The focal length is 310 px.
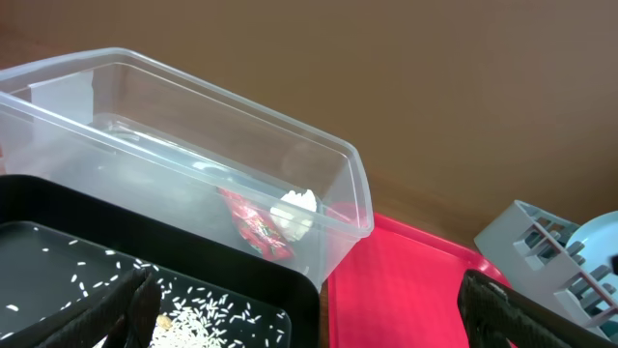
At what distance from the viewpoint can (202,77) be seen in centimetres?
56.6

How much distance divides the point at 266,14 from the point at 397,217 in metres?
0.40

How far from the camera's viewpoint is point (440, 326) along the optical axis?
352 millimetres

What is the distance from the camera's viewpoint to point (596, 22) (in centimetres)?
52.1

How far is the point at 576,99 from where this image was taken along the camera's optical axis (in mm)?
585

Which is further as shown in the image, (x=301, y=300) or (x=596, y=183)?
(x=596, y=183)

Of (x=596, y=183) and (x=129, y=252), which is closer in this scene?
(x=129, y=252)

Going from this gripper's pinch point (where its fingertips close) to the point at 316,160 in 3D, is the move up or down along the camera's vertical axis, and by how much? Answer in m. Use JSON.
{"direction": "up", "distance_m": 0.052}

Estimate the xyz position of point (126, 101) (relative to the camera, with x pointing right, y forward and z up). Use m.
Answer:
(-0.232, 0.392, 0.092)

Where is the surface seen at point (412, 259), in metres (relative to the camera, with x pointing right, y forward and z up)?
(0.144, 0.439, -0.119)

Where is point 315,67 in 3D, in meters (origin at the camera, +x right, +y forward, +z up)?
(0.009, 0.557, 0.191)

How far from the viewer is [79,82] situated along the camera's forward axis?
0.31 meters

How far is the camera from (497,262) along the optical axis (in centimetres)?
50.7

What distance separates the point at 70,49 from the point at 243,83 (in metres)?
0.30

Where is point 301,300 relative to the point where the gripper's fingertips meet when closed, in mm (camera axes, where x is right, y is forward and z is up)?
(-6, 178, -76)

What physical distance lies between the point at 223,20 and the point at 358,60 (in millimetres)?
239

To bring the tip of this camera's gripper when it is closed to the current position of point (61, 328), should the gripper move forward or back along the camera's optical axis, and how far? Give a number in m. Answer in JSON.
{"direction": "back", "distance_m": 0.035}

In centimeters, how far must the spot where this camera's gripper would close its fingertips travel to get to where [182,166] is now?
16.9

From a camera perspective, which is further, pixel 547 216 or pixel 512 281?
pixel 547 216

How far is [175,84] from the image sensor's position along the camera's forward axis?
379mm

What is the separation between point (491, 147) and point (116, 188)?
65.5cm

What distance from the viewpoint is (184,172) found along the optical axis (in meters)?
0.23

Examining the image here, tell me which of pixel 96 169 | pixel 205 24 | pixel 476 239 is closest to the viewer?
pixel 96 169

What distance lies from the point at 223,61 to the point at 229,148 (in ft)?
0.70

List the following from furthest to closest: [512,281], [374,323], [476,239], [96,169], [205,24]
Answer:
1. [476,239]
2. [205,24]
3. [512,281]
4. [374,323]
5. [96,169]

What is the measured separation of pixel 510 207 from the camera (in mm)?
530

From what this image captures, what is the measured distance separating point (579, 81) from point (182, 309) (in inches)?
28.84
